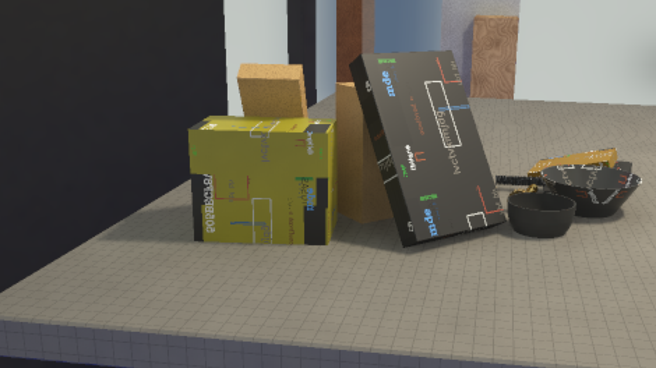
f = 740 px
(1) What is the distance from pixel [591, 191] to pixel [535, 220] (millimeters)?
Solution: 81
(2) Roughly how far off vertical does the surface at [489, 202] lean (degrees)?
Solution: 31
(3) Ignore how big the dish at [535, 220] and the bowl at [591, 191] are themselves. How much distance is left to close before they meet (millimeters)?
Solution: 14
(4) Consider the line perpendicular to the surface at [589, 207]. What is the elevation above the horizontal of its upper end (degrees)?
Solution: 33
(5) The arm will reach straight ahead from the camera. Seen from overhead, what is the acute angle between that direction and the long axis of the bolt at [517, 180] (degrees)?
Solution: 80
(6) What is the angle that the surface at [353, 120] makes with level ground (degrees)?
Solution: 90
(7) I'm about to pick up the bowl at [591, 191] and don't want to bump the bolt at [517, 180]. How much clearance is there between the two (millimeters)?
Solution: 20
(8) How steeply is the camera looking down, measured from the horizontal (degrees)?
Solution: 15
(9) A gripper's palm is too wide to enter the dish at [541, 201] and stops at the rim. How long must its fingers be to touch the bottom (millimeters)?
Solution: 24
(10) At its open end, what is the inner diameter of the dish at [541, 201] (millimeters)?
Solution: 60
